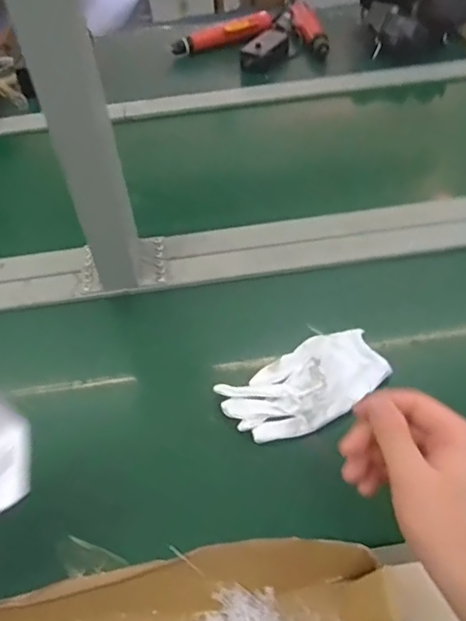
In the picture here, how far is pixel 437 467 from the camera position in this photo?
0.334 meters

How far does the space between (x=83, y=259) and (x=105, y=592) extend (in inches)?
14.19

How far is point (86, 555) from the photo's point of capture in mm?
398

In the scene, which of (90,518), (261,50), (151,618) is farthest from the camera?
(261,50)

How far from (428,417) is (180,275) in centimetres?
32.7

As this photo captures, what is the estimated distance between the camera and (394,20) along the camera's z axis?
0.864m

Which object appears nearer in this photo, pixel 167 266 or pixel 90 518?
pixel 167 266

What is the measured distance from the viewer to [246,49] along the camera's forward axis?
87.9 centimetres

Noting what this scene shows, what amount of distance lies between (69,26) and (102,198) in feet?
0.515

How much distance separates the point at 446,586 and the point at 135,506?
56.4 cm

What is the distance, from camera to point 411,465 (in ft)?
1.112

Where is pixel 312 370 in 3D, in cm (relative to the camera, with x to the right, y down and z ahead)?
(7.6, 5.8, 49.2)

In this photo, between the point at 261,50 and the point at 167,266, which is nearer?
the point at 167,266

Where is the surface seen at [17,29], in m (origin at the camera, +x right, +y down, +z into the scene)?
(-0.159, -0.207, 0.367)

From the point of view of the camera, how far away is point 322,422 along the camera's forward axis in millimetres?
460

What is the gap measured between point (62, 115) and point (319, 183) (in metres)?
0.965

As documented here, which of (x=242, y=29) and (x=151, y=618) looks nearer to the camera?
(x=151, y=618)

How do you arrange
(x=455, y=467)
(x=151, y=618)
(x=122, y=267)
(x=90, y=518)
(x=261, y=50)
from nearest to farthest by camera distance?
(x=455, y=467) < (x=151, y=618) < (x=122, y=267) < (x=90, y=518) < (x=261, y=50)

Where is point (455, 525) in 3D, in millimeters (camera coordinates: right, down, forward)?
(135, 131, 315)

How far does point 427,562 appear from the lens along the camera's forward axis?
0.312 m

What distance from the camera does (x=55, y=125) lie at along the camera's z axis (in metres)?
0.438

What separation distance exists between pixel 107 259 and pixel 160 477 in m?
0.403

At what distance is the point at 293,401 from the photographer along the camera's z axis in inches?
18.42
